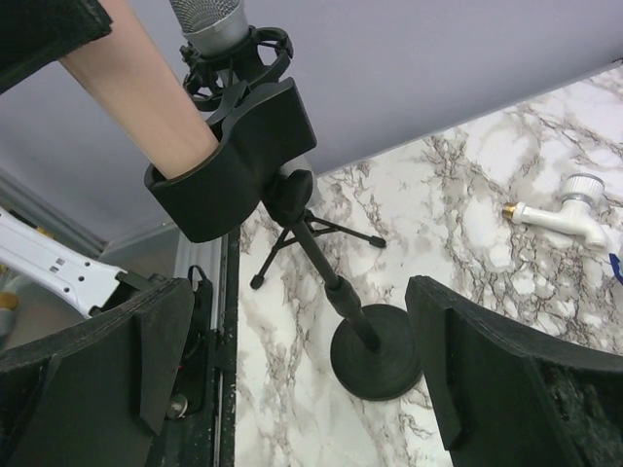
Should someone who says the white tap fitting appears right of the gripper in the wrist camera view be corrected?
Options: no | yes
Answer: no
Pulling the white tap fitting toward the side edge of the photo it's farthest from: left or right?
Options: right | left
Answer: left
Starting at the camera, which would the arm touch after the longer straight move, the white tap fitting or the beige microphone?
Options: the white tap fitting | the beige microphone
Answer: the white tap fitting
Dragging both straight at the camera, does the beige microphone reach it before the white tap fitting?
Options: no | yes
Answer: yes
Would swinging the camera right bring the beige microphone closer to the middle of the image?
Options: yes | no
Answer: no
